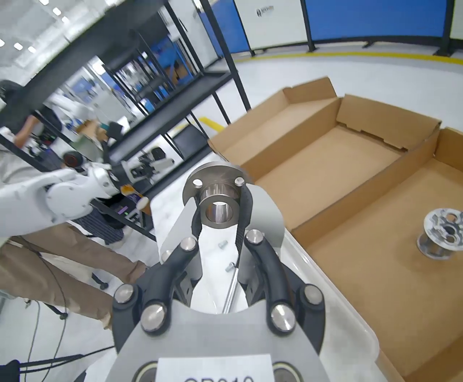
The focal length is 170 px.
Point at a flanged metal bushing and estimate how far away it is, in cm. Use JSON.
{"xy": [212, 183], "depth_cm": 12.7}
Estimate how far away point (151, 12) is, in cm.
54.3
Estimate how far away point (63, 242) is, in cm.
88.1
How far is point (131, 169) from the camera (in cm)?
41.2
